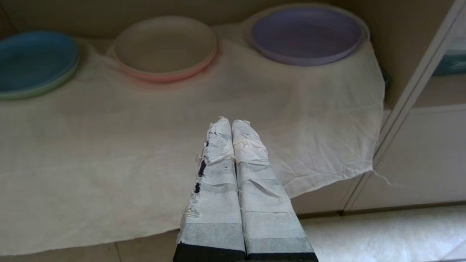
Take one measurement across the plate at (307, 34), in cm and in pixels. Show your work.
Physical size ~ 23.1 cm
Edges: (245, 37), (367, 33)
Size in pixels = sqrt((367 - 245)**2 + (37 - 33)**2) = 122 px
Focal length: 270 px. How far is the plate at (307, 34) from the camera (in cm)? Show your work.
Distance from the camera = focal length * physical size / size in pixels = 270 * 23.1 / 122 = 51.1 cm
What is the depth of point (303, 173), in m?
0.469
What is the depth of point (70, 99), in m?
0.476
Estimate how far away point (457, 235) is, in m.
0.720
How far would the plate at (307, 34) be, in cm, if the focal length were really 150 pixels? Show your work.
Distance from the camera = focal length * physical size / size in pixels = 150 * 23.1 / 122 = 28.4 cm
